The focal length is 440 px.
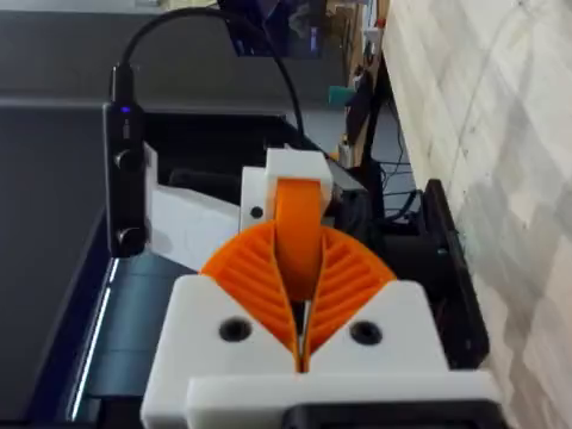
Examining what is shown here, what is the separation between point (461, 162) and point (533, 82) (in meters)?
0.12

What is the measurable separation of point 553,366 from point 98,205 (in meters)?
2.77

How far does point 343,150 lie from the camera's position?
5.798 feet

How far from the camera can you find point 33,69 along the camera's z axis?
9.205ft

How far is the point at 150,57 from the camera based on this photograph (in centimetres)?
278.3

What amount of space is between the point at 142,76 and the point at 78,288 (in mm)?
1391

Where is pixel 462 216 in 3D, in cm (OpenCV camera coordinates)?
(16.4, 0.2, 40.3)

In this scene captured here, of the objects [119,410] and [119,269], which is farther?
[119,269]

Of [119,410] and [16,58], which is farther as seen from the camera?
[16,58]

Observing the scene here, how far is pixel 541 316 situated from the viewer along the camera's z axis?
0.27 meters

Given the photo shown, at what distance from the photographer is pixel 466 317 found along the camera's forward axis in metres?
0.36

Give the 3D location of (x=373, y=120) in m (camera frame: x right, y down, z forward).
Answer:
(0.271, -0.290, 1.343)

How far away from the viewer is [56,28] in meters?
2.90

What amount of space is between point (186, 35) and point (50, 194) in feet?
4.30

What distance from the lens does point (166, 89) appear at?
2.87 meters

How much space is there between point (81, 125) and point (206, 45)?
3.287 ft

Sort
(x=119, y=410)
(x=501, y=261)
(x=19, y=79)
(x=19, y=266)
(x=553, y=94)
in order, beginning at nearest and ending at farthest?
(x=553, y=94), (x=501, y=261), (x=119, y=410), (x=19, y=266), (x=19, y=79)

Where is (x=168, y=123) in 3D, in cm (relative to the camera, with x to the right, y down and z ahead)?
(-83.4, -64.9, 309.3)

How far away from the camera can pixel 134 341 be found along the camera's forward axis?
9.333 ft

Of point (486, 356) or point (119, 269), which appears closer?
point (486, 356)

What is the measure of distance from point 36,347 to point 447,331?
2524mm

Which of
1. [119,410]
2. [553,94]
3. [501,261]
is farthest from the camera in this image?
[119,410]

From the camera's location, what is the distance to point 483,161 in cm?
36.2
